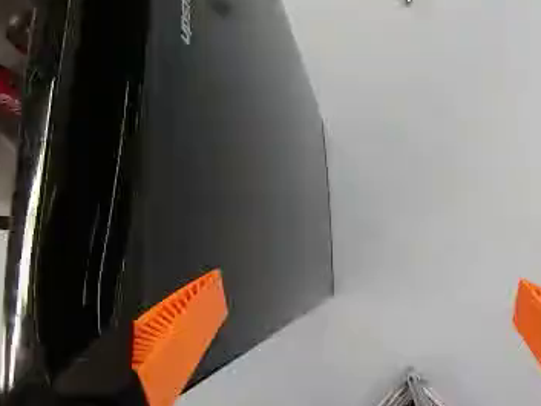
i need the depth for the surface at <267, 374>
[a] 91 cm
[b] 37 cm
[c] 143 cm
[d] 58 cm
[a]
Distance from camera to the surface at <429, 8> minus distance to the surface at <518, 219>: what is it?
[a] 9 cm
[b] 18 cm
[b]
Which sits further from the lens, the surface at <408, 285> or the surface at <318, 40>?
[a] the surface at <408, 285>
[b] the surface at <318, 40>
[b]
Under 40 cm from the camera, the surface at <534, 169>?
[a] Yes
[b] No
[b]
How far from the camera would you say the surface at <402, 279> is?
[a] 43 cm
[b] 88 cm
[b]
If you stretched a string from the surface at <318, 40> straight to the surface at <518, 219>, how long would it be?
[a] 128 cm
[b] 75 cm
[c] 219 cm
[b]
